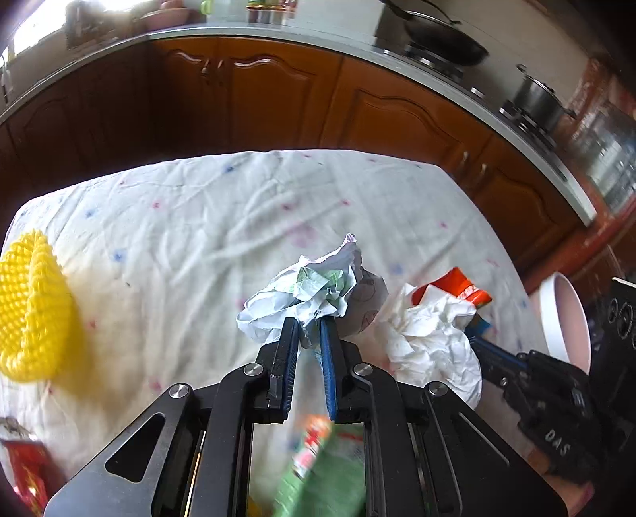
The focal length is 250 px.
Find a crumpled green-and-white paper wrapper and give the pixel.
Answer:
[301,294]

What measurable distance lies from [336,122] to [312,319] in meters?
0.707

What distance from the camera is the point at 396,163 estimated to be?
288 mm

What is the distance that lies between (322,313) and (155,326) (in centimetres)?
11.5

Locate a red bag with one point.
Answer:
(24, 465)

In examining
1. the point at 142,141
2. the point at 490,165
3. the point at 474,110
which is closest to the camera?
the point at 474,110

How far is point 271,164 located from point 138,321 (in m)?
0.197

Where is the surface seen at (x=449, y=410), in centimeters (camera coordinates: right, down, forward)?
(4.1, 4.2, 5.1)

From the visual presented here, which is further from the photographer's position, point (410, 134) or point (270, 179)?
point (410, 134)

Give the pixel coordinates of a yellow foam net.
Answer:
(31, 313)

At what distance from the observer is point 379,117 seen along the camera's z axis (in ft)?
1.904

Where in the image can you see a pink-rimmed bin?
(564, 318)

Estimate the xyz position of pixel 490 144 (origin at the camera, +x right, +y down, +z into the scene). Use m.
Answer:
(0.500, -0.316, 0.467)

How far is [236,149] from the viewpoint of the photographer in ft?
2.915

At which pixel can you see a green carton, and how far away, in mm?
[322, 465], 83 mm

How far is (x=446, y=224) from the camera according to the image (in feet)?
0.813

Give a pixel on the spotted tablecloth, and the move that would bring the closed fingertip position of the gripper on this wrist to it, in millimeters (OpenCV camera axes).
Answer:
[247, 207], offset (-51, -82, 77)

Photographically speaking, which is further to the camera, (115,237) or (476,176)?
(476,176)

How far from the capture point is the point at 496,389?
15.4cm

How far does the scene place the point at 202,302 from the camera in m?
0.156

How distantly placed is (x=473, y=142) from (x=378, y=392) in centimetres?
70.8

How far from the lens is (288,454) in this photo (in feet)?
0.374

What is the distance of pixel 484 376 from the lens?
0.103 meters
